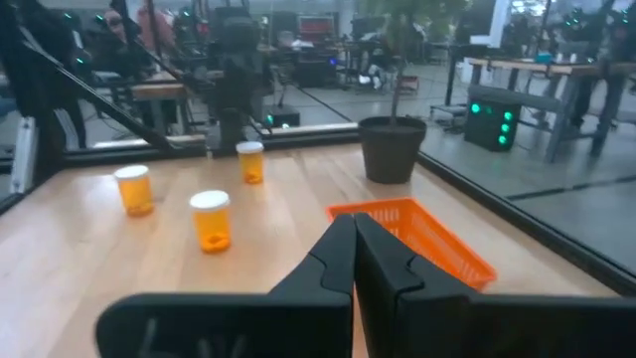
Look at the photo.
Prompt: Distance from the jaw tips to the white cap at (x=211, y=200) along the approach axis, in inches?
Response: approx. 9.9 in

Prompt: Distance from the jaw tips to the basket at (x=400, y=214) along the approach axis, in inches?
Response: approx. 10.2 in

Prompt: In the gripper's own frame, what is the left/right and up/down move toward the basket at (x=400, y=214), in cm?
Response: 9.1 cm to the right, 12.5 cm down

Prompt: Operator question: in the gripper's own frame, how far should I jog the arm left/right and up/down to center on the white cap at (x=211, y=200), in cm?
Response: 13.7 cm to the left, 10.2 cm down

